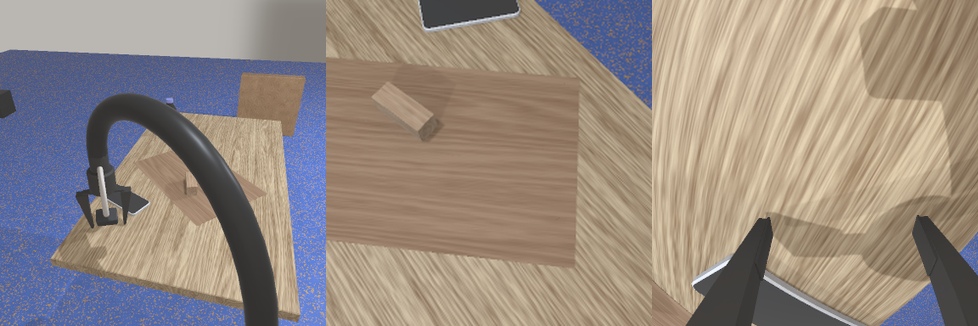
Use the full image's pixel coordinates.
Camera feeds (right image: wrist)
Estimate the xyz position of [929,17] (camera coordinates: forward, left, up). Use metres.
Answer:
(0.088, -0.051, 0.064)

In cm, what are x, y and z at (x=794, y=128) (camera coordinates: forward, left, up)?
(11.6, 1.0, 1.6)

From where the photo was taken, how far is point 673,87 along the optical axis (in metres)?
0.109

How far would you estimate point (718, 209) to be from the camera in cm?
14.2

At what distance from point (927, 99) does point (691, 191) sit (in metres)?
0.140

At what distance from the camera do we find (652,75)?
106mm

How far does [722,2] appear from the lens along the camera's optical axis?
0.294ft

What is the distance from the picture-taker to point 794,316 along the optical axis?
0.184 m

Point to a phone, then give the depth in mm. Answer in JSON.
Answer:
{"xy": [791, 311], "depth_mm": 180}

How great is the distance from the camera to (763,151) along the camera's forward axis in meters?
0.123

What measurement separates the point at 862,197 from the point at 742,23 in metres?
0.106

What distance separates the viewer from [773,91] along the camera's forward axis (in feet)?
0.356

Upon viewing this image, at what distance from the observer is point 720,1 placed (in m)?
0.089
